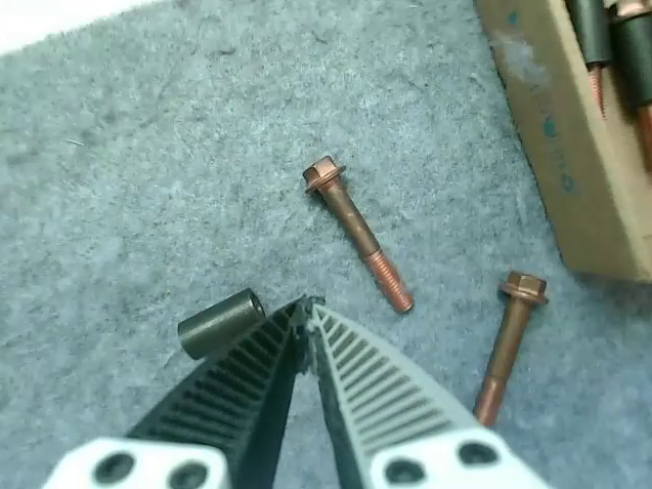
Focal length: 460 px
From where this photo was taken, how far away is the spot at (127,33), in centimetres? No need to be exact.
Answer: 21
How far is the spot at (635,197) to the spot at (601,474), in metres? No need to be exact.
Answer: 0.13
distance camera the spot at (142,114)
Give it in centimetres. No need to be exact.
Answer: 21
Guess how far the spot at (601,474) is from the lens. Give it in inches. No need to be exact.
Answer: 8
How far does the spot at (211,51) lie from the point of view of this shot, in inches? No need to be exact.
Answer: 8
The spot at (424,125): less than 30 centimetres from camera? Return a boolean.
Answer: true
